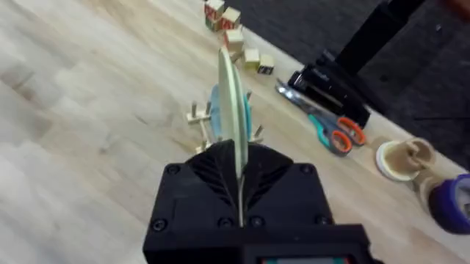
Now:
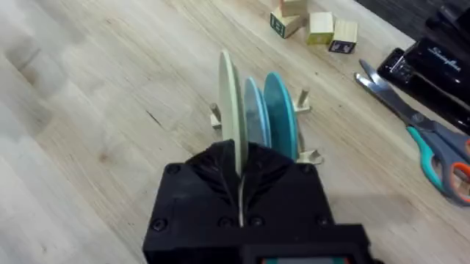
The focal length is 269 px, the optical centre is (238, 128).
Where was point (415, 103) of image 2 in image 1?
[309, 101]
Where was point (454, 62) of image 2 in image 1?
[325, 75]
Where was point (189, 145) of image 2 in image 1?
[172, 137]
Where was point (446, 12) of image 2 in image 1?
[327, 54]
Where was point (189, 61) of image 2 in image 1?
[164, 80]
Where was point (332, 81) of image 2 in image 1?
[261, 90]
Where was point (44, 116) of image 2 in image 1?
[44, 124]
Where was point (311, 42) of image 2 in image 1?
[246, 68]
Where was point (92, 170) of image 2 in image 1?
[94, 161]
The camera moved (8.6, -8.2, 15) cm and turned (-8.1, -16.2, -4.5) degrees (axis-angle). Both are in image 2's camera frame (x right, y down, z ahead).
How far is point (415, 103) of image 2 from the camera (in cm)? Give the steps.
Same point in image 1: (309, 101)
Lens distortion: small
With the camera's turn undone = (309, 101) rotated by (8.1, 16.2, 4.5) degrees = (407, 65)
Disparity in y = 65 - 103 = -38 px
Pixels from centre = 65 - 128 = -63 px
Depth = (focal length * move down - pixels from centre * move ahead) / disparity = (269 * (-8.2) - (-63) * 15) / (-38) = (-2205.8 - (-945)) / (-38) = -1260.8 / (-38) = 33.2 cm
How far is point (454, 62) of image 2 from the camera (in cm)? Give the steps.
Same point in image 1: (325, 75)
Lens distortion: small
With the camera's turn undone = (325, 75) rotated by (8.1, 16.2, 4.5) degrees = (433, 34)
Disparity in y = 34 - 62 = -28 px
Pixels from centre = 34 - 128 = -94 px
Depth = (focal length * move down - pixels from centre * move ahead) / disparity = (269 * (-8.2) - (-94) * 15) / (-28) = (-2205.8 - (-1410)) / (-28) = -795.8 / (-28) = 28.4 cm
